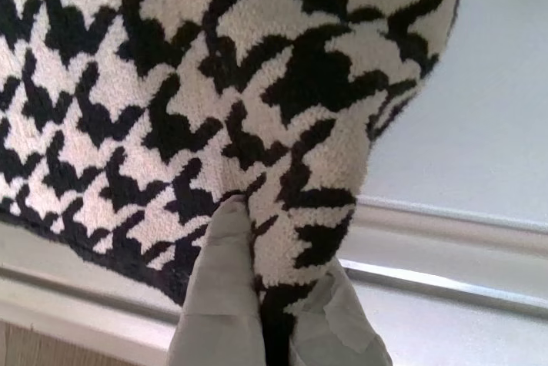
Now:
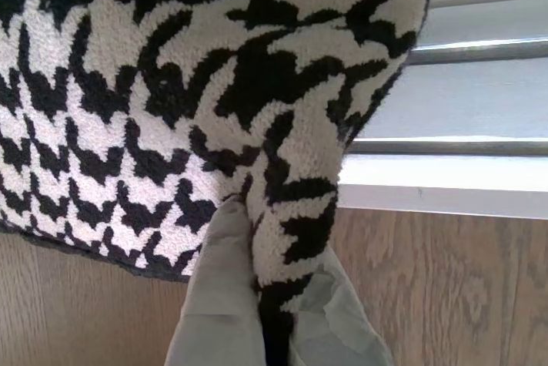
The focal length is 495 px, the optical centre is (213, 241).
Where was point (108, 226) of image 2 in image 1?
moved
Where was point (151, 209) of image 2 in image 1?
moved
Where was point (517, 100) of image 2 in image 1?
out of view
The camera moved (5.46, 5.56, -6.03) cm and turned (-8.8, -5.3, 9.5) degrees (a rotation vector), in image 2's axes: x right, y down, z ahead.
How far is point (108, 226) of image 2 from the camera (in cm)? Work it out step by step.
In image 1: it moved, so can't triangulate
Depth ≈ 16.3 cm
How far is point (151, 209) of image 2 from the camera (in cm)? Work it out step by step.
In image 1: it moved, so can't triangulate
Depth ≈ 14.7 cm
